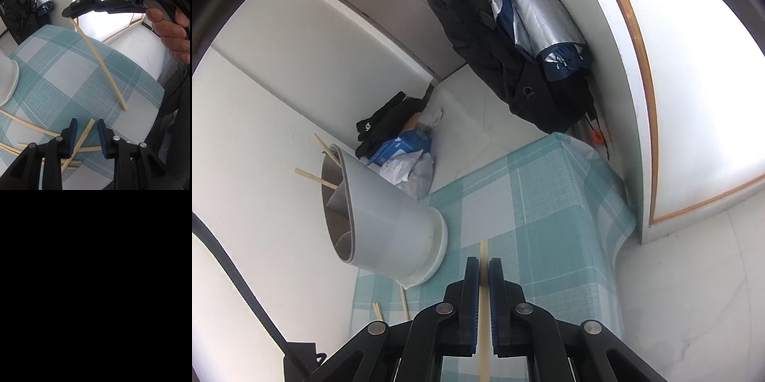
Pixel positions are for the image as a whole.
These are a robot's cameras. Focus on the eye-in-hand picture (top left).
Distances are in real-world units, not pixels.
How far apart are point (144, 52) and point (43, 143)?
3.582 ft

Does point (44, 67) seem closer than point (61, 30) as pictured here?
Yes

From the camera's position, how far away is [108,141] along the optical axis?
71 millimetres

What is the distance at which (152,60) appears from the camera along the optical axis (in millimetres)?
803

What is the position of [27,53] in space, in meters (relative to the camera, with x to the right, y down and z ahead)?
(-0.156, -0.101, 0.151)

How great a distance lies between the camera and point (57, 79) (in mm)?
138

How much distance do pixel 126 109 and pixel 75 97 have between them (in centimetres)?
7.9

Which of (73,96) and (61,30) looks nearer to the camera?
(73,96)

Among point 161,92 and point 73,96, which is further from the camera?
point 161,92

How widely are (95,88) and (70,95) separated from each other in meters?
0.039

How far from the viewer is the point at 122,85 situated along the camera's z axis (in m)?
0.141

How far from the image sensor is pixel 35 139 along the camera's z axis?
10.5 cm

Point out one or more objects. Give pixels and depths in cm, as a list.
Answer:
- loose chopstick (82, 140): 11.2 cm
- checked teal tablecloth (65, 73): 14.2 cm

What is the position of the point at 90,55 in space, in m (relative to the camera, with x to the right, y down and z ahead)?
(-0.008, -0.074, 0.158)

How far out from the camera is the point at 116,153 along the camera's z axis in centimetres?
5.9

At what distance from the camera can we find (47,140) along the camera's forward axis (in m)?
0.108

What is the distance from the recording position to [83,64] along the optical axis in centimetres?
15.0

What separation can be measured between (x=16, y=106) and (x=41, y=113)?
0.189 feet
